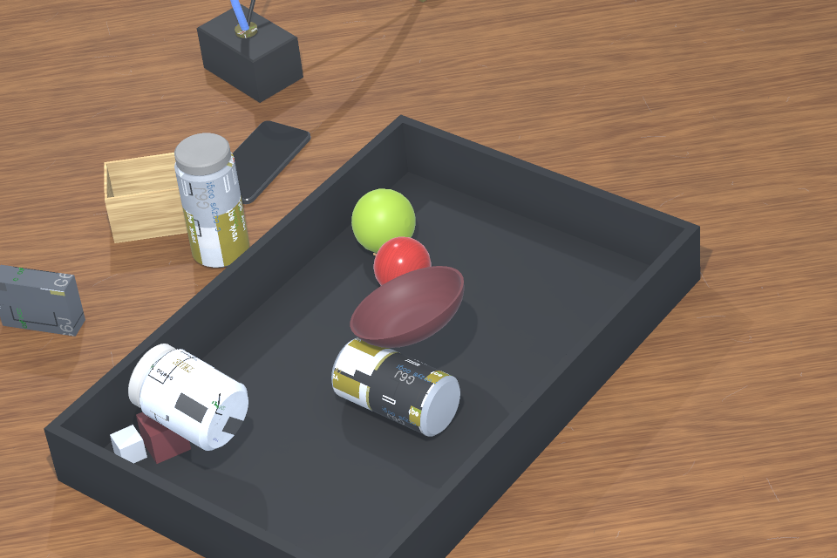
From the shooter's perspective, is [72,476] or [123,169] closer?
[72,476]

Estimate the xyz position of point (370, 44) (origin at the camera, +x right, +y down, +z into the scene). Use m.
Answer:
(-0.061, -0.296, 2.827)

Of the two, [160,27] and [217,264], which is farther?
[160,27]

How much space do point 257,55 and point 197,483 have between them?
661mm

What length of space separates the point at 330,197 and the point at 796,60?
24.62 inches

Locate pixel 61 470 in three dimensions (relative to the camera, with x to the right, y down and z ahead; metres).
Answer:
(-0.362, 0.194, 2.269)

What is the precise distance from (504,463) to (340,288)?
0.366 metres

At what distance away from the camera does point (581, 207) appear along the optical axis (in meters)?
2.467

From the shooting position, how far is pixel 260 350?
2405 millimetres

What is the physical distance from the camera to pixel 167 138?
2715 mm

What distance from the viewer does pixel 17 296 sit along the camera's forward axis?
95.99 inches

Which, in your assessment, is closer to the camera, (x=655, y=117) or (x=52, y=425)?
(x=52, y=425)

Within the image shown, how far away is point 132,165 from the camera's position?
258.6 centimetres

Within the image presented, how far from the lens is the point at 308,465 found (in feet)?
7.443

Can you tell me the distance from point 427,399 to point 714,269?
0.397 m

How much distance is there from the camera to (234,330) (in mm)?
2434

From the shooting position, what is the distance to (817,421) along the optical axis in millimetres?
2256
